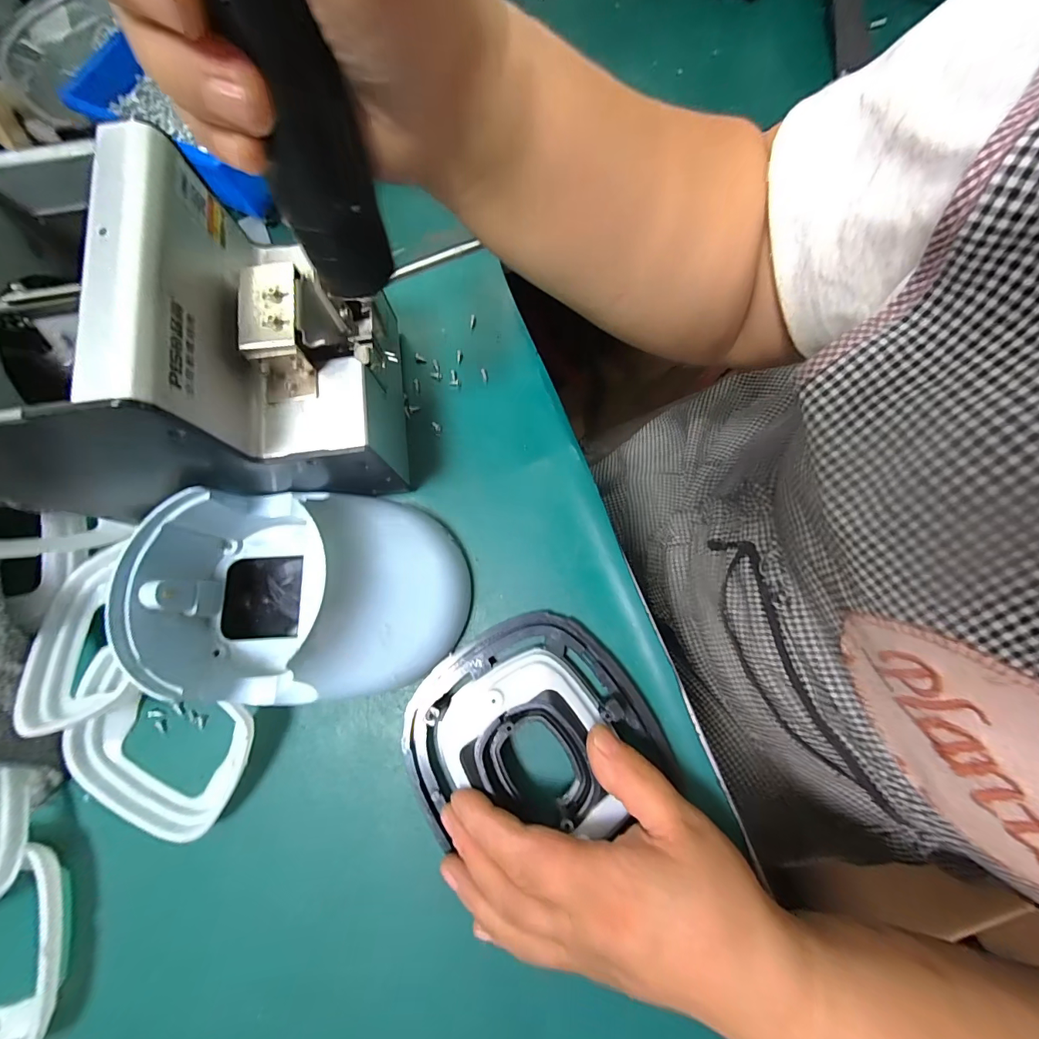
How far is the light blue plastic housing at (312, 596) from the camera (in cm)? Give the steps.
Edges: (109, 591), (471, 610)
Actual size: about 19.8 cm
Size in pixels = sqrt((471 - 109)^2 + (610 - 591)^2) = 362 px
Focal length: about 440 px
Distance = focal length * actual size / size in pixels = 440 * 19.8 / 362 = 24.1 cm
